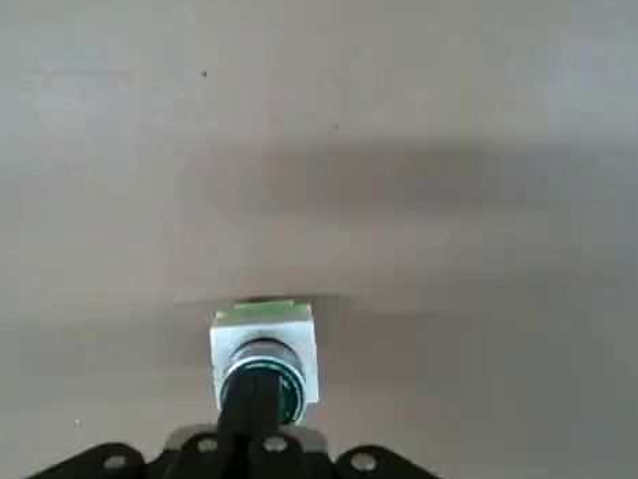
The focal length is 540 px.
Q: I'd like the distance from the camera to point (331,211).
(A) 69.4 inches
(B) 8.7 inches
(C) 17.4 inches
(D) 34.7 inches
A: (B) 8.7 inches
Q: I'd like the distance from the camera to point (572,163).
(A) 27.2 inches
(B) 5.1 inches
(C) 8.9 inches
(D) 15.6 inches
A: (C) 8.9 inches
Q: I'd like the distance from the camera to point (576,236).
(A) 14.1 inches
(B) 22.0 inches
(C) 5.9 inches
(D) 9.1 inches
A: (D) 9.1 inches
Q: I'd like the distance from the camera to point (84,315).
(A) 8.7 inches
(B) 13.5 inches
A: (A) 8.7 inches
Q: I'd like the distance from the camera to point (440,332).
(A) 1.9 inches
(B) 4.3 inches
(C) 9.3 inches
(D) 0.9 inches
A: (C) 9.3 inches
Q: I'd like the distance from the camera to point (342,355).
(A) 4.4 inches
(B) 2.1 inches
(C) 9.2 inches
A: (C) 9.2 inches
